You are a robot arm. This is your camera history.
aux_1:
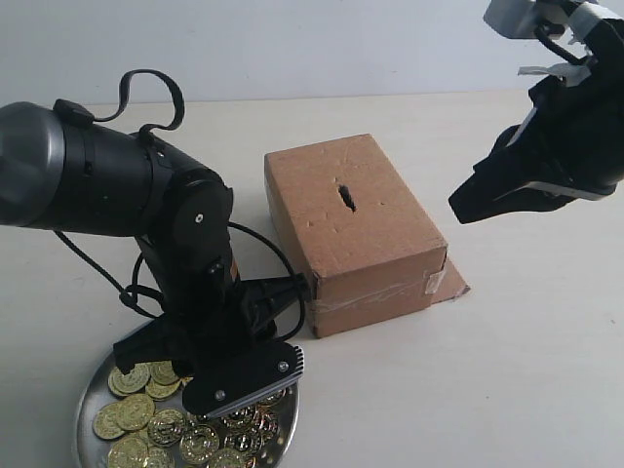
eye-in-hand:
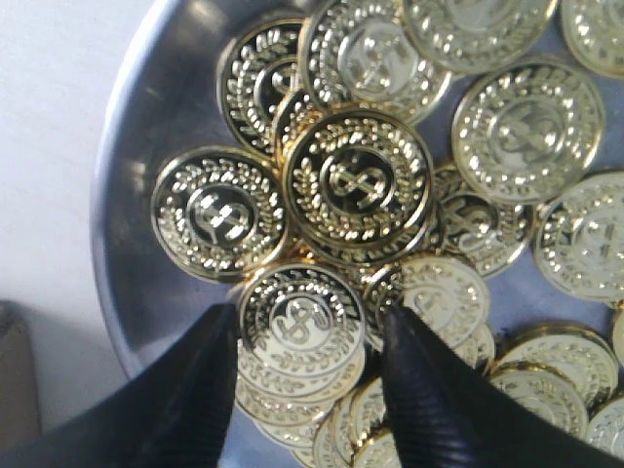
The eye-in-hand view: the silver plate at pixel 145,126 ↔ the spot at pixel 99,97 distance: 18 millimeters
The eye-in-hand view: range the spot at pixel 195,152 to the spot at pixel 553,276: 96 millimeters
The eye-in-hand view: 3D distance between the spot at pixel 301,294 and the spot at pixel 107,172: 56 millimeters
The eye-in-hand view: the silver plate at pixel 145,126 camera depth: 111 millimeters
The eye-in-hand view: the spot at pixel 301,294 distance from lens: 126 millimeters
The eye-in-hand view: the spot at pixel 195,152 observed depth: 115 millimeters
